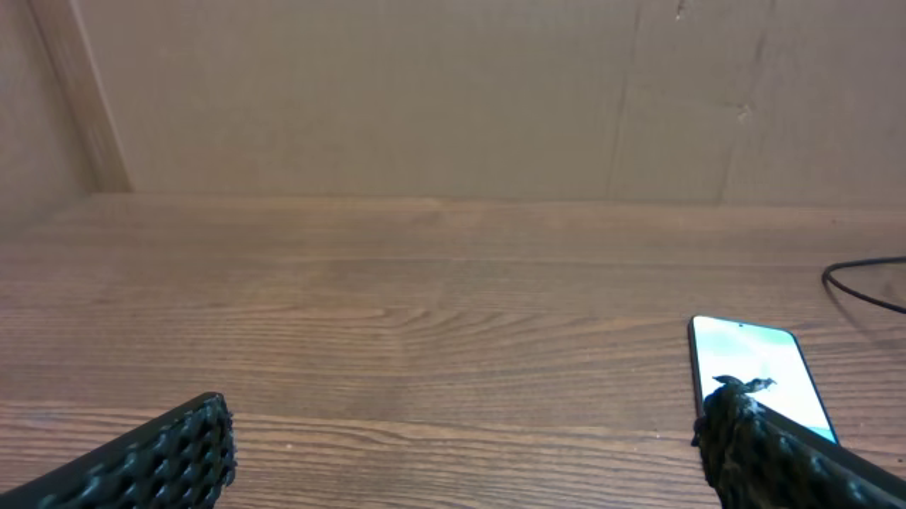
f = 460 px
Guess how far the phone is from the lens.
0.344 meters.
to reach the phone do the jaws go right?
Yes.
